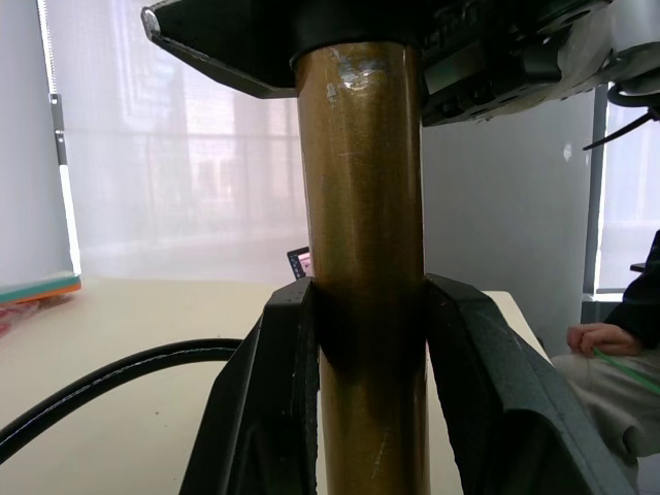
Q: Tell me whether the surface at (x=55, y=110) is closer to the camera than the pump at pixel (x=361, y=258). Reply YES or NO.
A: NO
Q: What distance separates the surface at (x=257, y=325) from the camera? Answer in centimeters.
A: Approximately 7.5 centimeters.
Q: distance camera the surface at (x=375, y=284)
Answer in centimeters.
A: It's roughly 8.5 centimeters from the lens.
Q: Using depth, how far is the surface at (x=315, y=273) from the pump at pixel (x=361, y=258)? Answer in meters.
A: They're about 0.015 meters apart.
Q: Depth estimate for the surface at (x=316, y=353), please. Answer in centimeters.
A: It's roughly 8.8 centimeters from the lens.
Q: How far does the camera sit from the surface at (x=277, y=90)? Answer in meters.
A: 0.099 meters.
